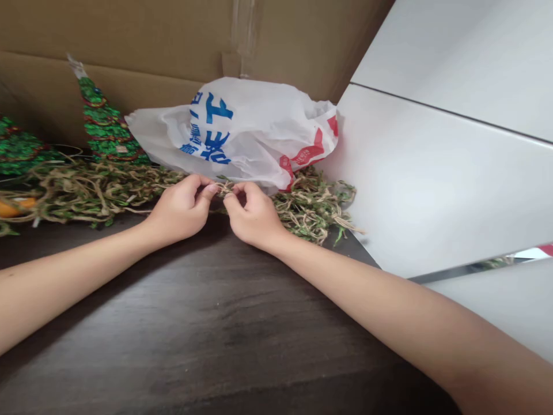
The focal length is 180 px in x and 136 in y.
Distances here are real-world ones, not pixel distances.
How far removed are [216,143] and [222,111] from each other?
1.95 inches

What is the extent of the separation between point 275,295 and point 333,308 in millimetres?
73

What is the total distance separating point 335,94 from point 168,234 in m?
0.42

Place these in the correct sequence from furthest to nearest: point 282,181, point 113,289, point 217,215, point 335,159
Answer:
point 335,159 → point 282,181 → point 217,215 → point 113,289

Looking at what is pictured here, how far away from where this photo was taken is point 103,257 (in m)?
0.17

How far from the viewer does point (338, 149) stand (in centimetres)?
34.8

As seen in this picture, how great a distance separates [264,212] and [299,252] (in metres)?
0.08

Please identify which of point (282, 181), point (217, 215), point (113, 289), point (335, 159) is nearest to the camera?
point (113, 289)

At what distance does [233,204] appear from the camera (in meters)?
0.23

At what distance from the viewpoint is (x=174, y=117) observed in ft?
0.76

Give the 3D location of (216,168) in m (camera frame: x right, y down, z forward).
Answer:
(-0.103, -0.088, 0.307)

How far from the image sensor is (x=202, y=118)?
228mm

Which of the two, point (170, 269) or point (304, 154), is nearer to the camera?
point (170, 269)

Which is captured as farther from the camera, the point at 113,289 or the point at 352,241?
the point at 352,241

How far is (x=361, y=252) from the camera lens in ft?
1.01

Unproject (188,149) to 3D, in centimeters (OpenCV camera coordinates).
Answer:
(-12.0, -10.4, 24.0)

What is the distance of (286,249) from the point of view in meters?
0.23

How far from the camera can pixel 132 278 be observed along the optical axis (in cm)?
20.1

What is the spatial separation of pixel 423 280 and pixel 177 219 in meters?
0.32

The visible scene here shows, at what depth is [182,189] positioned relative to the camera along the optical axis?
0.21 meters

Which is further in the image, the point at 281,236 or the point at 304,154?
the point at 304,154

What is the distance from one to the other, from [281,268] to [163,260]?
156 millimetres

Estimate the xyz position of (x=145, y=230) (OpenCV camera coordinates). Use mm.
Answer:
(-149, 34, 195)
